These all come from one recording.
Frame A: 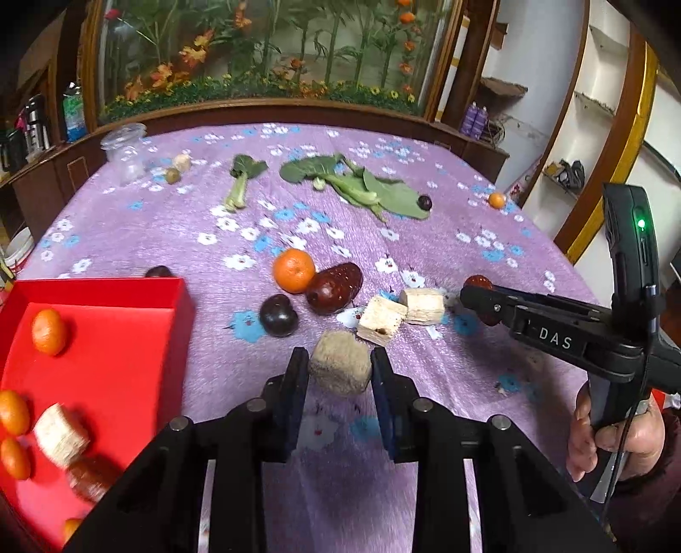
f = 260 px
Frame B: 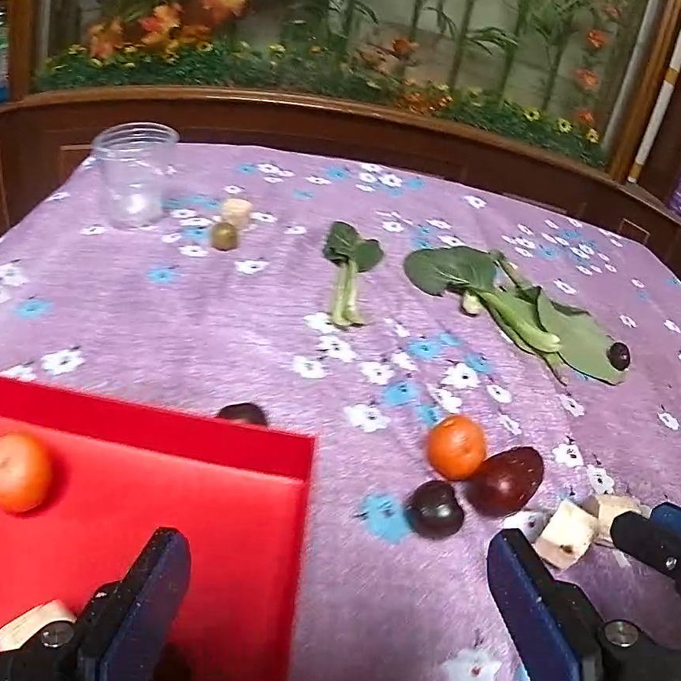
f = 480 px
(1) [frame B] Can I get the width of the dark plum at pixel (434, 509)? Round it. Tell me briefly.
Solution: 3 cm wide.
